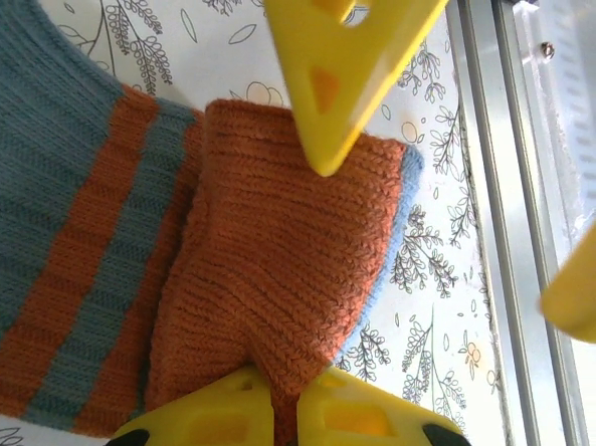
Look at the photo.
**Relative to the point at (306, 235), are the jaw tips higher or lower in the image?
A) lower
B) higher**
A) lower

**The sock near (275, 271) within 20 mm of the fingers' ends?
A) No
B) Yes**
A) No

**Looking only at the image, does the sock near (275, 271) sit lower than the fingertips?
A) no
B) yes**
A) no

